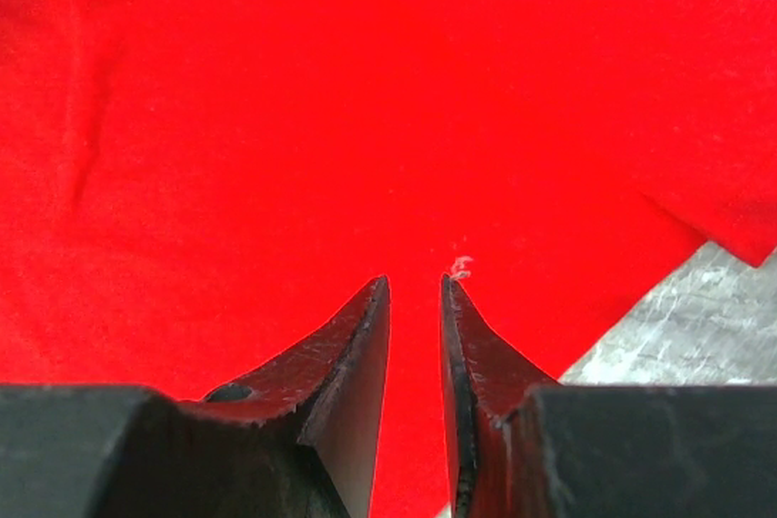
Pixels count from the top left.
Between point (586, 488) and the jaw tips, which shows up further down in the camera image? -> Point (586, 488).
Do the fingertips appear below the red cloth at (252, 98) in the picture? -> Yes.
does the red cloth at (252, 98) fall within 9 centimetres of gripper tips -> No.
